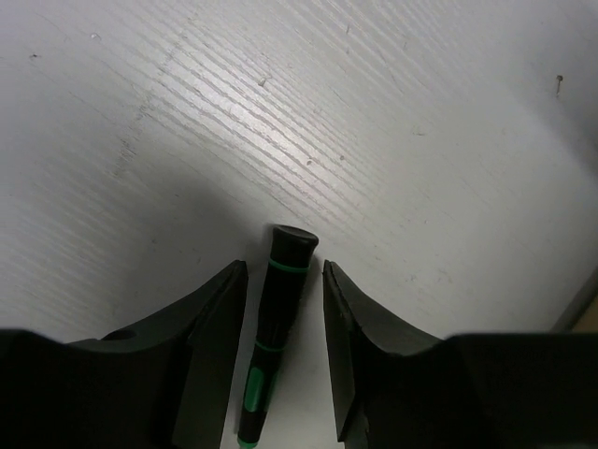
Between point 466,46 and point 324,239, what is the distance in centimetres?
10.2

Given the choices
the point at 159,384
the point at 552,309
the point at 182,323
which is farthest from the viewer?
the point at 552,309

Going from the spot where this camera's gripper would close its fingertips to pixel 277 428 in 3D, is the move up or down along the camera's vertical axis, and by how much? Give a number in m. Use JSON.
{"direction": "down", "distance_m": 0.075}

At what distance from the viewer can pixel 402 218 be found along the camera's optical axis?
0.162m

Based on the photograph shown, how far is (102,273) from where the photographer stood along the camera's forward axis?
0.137 m

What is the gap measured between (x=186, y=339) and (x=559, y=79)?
195 millimetres

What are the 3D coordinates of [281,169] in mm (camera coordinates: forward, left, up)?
(146, 7, 24)

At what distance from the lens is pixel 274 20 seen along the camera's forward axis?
134 millimetres

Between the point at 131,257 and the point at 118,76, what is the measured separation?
6.5cm

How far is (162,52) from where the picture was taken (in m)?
0.127

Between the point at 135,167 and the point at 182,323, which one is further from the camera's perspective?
the point at 135,167

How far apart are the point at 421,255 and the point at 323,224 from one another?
5.0 centimetres

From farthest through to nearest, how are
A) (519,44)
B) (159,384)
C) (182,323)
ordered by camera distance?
(519,44), (182,323), (159,384)

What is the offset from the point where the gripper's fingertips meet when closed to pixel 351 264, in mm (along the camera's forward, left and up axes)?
(11, -29, 2)

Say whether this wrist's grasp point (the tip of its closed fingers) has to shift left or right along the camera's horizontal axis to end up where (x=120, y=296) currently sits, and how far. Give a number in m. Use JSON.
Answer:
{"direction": "left", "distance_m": 0.063}

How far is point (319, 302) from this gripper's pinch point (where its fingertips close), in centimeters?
2.4

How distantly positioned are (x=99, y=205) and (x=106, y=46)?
55 mm

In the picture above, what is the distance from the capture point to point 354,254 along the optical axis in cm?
16.0

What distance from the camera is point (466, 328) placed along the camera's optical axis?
183 mm

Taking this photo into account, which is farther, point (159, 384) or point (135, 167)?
point (135, 167)

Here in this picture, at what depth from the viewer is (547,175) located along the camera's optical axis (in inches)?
6.96

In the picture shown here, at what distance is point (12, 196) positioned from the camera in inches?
4.92

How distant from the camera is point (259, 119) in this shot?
140 mm

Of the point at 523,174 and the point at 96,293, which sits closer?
the point at 96,293

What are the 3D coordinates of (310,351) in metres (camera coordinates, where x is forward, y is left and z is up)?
(0.164, -0.005, -0.054)

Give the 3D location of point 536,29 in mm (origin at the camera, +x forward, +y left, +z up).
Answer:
(161, -105, 89)

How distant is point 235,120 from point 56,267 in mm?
85
